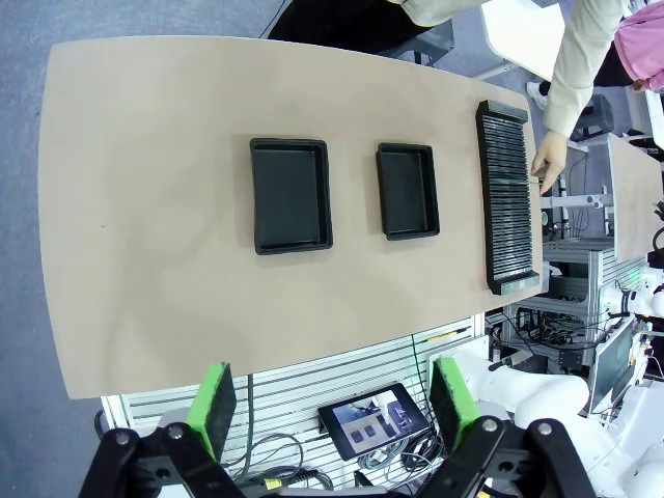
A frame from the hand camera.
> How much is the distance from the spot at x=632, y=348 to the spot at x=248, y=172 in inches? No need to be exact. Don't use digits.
Ninety-nine inches.
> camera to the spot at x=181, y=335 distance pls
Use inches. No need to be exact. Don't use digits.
Twenty-two inches.
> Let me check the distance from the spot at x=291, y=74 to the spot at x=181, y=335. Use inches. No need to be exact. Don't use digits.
Twenty inches.
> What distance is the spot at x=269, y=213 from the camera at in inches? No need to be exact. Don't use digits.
Twenty-five inches.
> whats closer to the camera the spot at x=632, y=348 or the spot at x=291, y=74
The spot at x=291, y=74.
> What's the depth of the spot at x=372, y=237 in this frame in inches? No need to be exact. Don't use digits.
Twenty-eight inches.
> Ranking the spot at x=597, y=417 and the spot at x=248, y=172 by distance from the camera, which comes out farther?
The spot at x=597, y=417.
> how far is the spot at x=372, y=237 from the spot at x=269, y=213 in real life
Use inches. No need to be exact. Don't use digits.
Eight inches.
